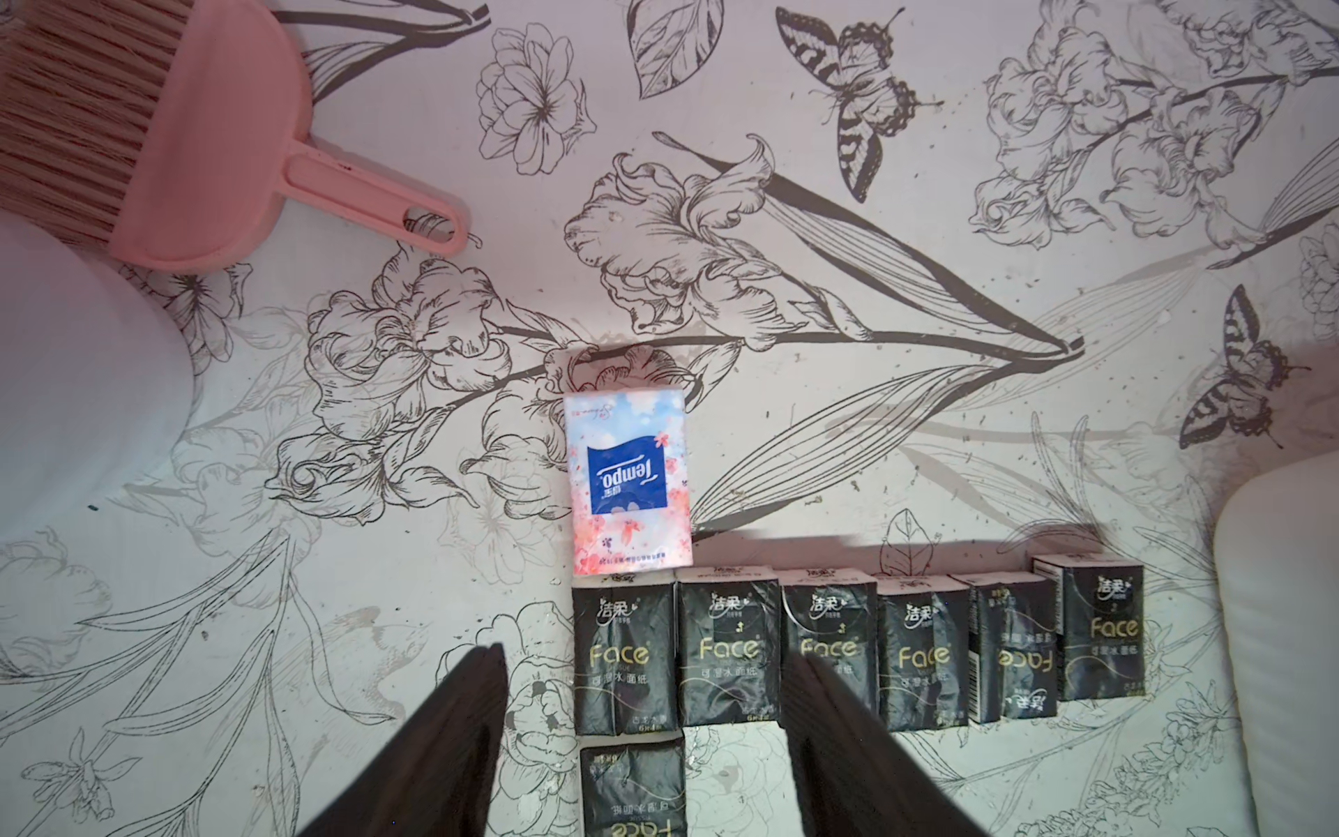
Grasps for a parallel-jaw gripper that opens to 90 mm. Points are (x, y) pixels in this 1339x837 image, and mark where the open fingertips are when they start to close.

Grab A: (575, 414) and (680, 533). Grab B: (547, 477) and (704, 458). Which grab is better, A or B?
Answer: B

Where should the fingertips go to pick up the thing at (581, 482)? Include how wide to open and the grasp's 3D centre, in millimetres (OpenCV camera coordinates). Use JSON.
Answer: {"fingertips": [[550, 481], [704, 468]], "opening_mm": 73, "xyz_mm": [-10, 28, 222]}

